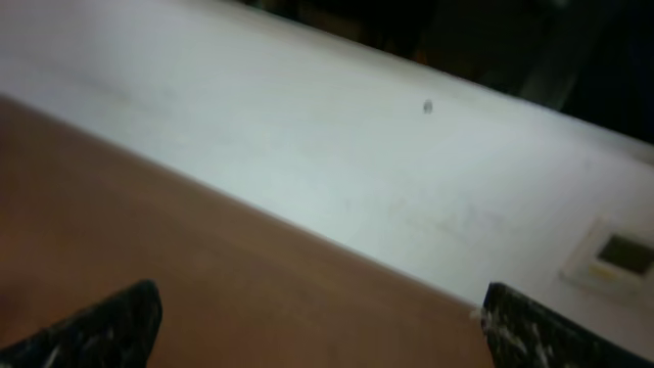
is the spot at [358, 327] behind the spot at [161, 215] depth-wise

no

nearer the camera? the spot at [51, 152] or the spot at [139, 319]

spot at [139, 319]

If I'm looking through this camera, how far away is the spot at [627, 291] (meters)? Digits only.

0.577

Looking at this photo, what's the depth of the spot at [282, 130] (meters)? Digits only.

0.676

